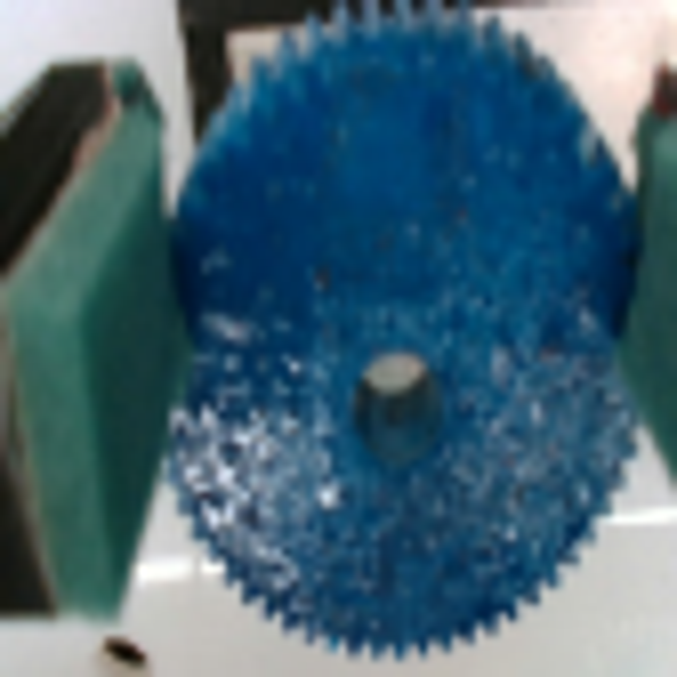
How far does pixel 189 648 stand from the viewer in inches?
11.90

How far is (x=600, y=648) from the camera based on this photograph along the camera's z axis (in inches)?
11.52

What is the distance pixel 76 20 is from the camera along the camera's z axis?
12.76 inches

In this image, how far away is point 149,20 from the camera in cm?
32.1

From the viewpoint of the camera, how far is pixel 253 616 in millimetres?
308

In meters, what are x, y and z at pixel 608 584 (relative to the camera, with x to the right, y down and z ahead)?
(0.146, 0.134, 0.306)

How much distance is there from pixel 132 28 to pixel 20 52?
0.230ft

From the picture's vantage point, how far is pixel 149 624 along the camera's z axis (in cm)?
30.6

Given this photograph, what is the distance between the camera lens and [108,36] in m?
0.32

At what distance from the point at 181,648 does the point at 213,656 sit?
0.02m

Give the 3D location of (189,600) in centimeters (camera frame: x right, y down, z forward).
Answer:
(-8.3, 14.1, 31.0)

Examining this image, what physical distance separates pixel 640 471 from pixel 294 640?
0.21 m

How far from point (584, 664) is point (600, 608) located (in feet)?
0.10

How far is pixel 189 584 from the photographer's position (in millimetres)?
314

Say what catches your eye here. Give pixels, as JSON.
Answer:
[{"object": "blue gear", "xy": [382, 342]}]
